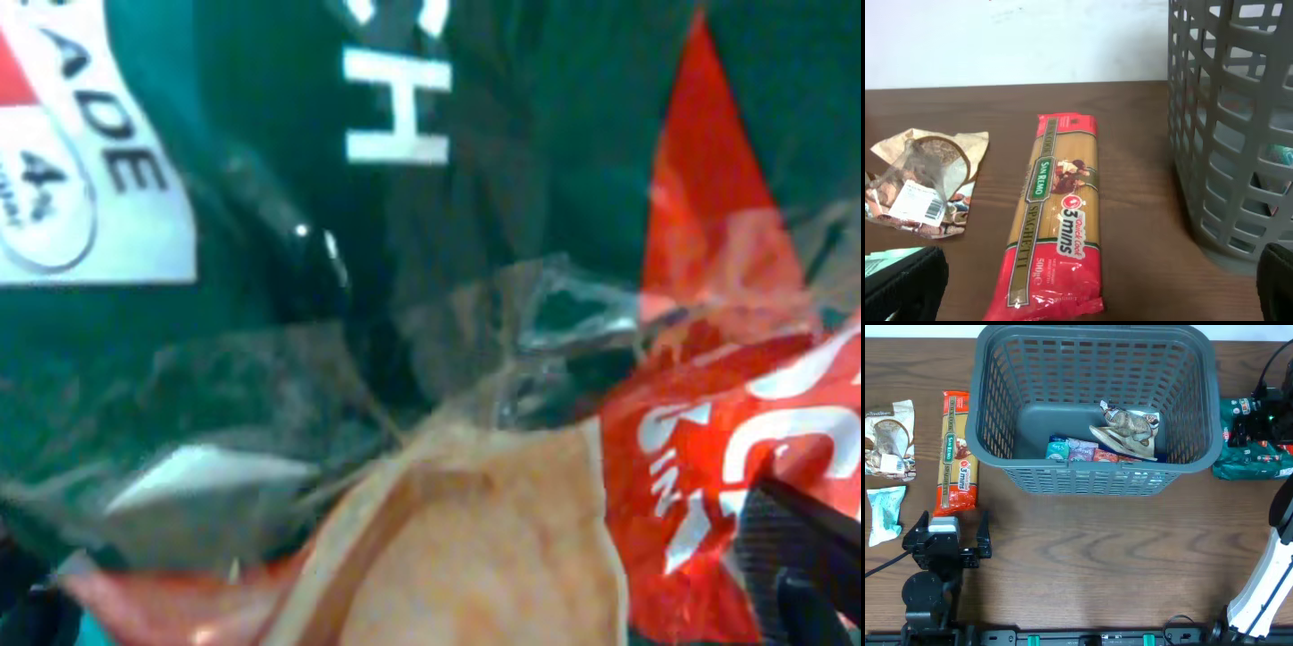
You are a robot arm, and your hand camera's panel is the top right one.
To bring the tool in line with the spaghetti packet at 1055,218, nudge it left.
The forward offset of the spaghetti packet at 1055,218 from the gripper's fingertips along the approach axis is 6.0 inches.
